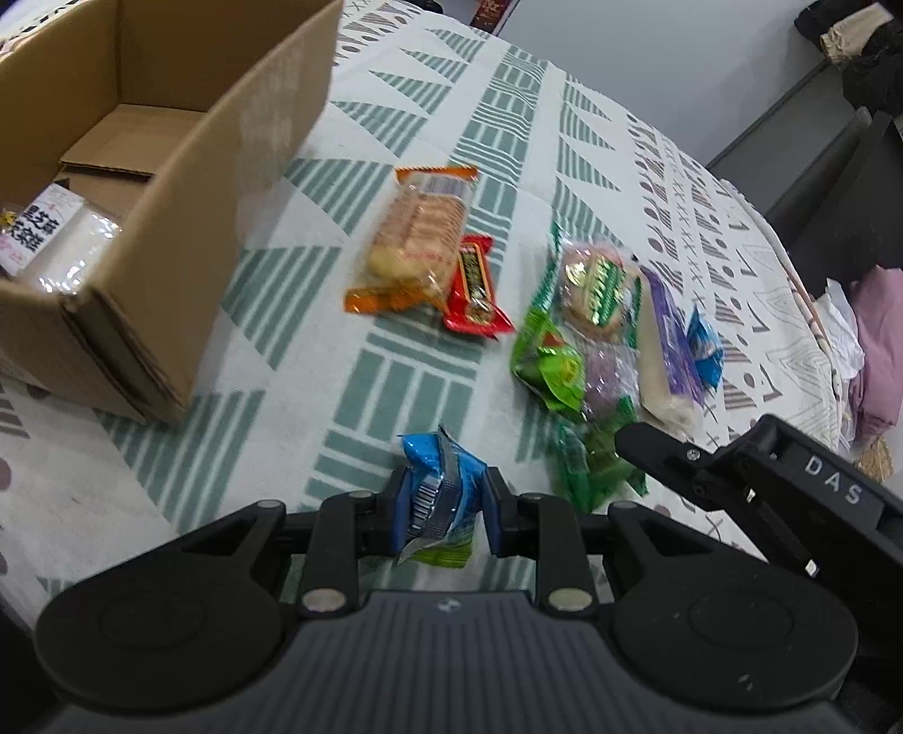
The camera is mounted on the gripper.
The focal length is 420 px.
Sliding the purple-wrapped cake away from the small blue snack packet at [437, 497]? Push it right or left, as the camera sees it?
right
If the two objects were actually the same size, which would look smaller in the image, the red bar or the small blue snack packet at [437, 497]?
the red bar
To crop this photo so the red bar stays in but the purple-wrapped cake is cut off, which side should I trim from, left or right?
right
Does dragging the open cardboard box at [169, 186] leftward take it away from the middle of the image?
yes
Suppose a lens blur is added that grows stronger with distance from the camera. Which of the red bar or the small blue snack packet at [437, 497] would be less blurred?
the small blue snack packet
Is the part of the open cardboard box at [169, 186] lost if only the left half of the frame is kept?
no
